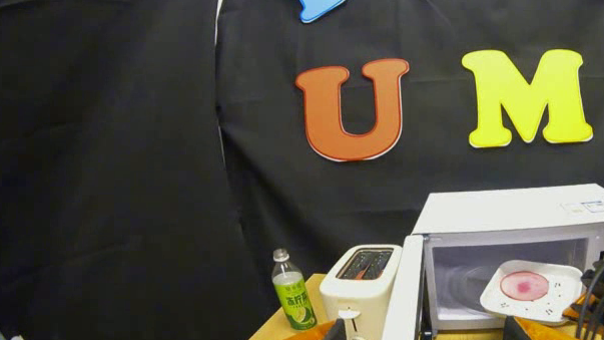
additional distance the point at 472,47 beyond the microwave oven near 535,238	33.5cm
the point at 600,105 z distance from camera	53.4cm
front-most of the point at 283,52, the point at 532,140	the point at 532,140
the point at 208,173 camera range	85.7cm
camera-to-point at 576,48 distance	55.6cm
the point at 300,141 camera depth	85.6cm
